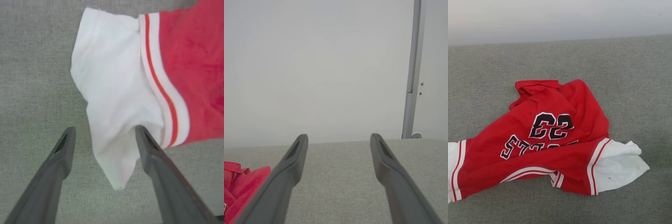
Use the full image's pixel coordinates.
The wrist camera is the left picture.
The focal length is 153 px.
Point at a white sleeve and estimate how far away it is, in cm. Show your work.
Pixel: (110, 93)
Opposite edges: (87, 102), (150, 87)
Size in pixels = √((150 - 87)² + (102 - 87)²) = 65 px
True size ≈ 5.7 cm
Distance = focal length × true size / size in pixels = 153 × 5.7 / 65 = 13.4 cm
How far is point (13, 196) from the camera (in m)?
0.152
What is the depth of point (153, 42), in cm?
13.3
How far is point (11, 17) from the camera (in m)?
0.139
